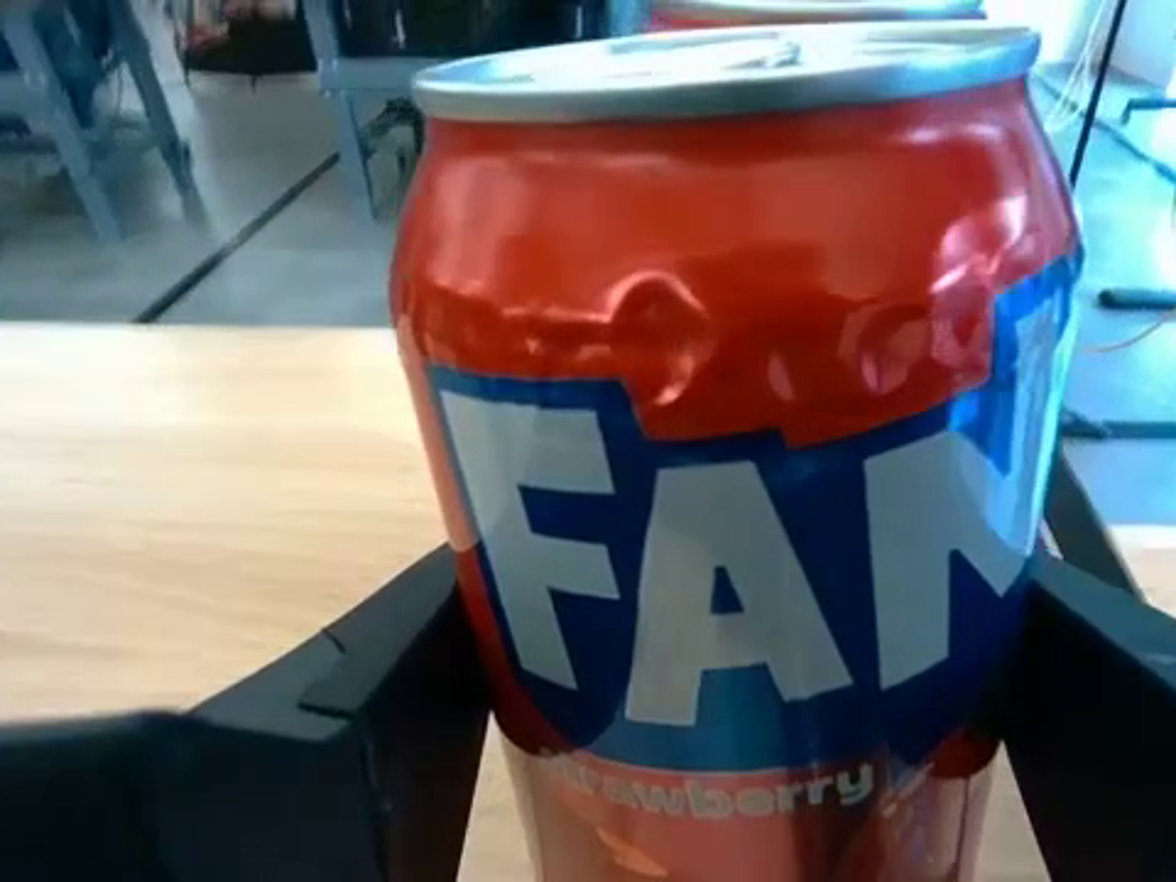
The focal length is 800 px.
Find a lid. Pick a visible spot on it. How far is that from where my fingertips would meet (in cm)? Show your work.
Where the fingertips would meet: pixel (743, 571), depth ≈ 10.9 cm
Lid: pixel (723, 72), depth ≈ 5.8 cm
Ahead = object depth - fingertip depth = 5.8 - 10.9 = -5.1 cm
Right of the fingertips ≈ -0.6 cm
Down from the fingertips ≈ -4.5 cm
Total distance = √(ahead² + right² + down²) = √((-5.1)² + (-0.6)² + (-4.5)²) = 6.8 cm
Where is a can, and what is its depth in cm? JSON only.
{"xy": [738, 256], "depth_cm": 6.0}
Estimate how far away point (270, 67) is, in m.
2.821
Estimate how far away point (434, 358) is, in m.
0.070
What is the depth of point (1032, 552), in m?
0.084
